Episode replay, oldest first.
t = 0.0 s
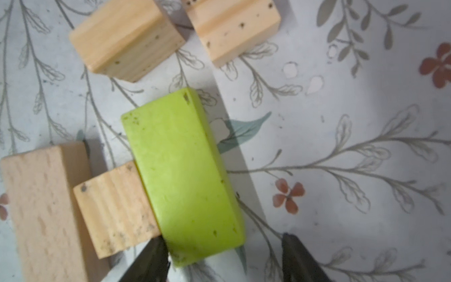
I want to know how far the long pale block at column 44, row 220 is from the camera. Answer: 97 millimeters
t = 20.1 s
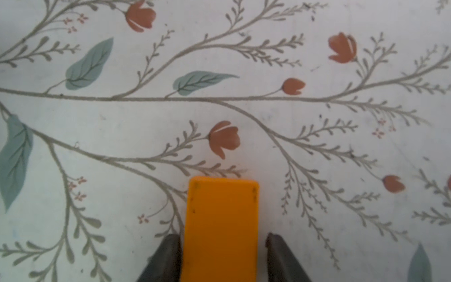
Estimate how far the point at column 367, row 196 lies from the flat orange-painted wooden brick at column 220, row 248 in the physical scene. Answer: 70 millimeters
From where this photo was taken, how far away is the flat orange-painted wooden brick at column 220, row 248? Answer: 88 millimeters
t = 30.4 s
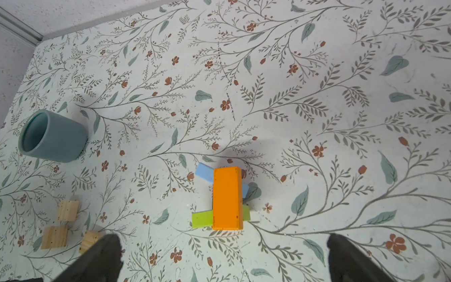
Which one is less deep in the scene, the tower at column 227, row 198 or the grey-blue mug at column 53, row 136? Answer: The tower
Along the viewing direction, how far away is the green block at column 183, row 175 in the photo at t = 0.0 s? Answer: 88 millimeters
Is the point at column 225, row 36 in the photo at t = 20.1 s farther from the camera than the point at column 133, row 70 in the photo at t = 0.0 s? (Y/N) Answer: Y
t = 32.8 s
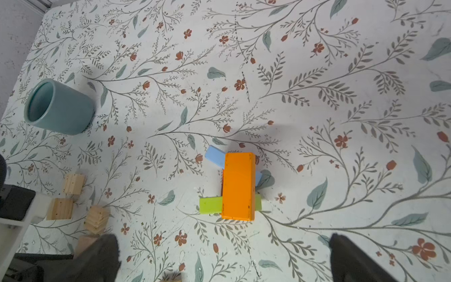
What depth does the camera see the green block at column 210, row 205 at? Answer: 237 millimeters
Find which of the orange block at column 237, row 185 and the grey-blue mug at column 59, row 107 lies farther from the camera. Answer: The grey-blue mug
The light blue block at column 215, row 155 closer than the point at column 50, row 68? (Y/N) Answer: Y
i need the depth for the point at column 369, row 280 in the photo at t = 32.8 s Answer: 75 millimeters
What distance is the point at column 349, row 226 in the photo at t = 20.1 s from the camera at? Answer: 104 millimeters
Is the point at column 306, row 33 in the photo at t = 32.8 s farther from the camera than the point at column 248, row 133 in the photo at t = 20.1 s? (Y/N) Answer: Y
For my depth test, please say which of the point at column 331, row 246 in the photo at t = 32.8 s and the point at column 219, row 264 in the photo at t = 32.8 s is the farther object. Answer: The point at column 219, row 264 in the photo at t = 32.8 s
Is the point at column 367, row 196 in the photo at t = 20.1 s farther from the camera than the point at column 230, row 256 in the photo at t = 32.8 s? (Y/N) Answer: N
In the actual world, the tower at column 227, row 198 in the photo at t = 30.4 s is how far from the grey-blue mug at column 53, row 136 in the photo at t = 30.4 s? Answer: 322 millimeters
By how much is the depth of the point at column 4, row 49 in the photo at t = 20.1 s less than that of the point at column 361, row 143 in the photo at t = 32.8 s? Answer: 125 millimeters
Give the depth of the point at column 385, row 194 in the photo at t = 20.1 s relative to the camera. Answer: 105 millimeters
